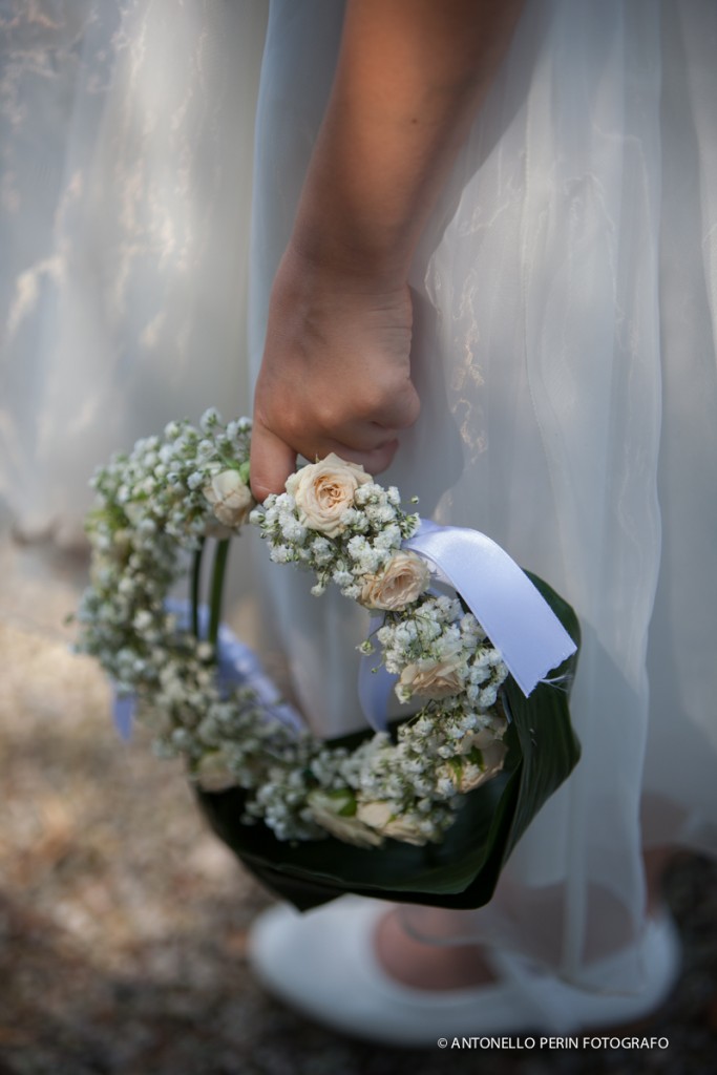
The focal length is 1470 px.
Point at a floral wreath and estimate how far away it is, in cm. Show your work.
Pixel: (260, 728)
Endpoints: (105, 465), (501, 857)
Span in pixels = √((501 - 105)² + (857 - 465)²) = 557 px
Physical span ≈ 19.7 cm
Depth = focal length × physical span / span in pixels = 1470 × 19.7 / 557 = 52.0 cm
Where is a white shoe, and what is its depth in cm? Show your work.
Pixel: (419, 1018)
Endpoints: (252, 964), (661, 998)
Span in pixels = √((661 - 252)² + (998 - 964)²) = 410 px
Physical span ≈ 20.5 cm
Depth = focal length × physical span / span in pixels = 1470 × 20.5 / 410 = 73.5 cm
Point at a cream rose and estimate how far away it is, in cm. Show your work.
Pixel: (325, 492)
Endpoints: (304, 525), (346, 462)
Span in pixels = √((346 - 304)² + (525 - 462)²) = 76 px
Physical span ≈ 2.4 cm
Depth = focal length × physical span / span in pixels = 1470 × 2.4 / 76 = 46.4 cm
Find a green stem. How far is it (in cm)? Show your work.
Pixel: (217, 589)
Endpoints: (212, 645), (225, 539)
Span in pixels = √((225 - 212)² + (645 - 539)²) = 107 px
Physical span ≈ 4.1 cm
Depth = focal length × physical span / span in pixels = 1470 × 4.1 / 107 = 56.3 cm
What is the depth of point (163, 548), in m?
0.55
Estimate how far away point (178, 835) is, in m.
0.85
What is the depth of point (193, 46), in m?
0.52
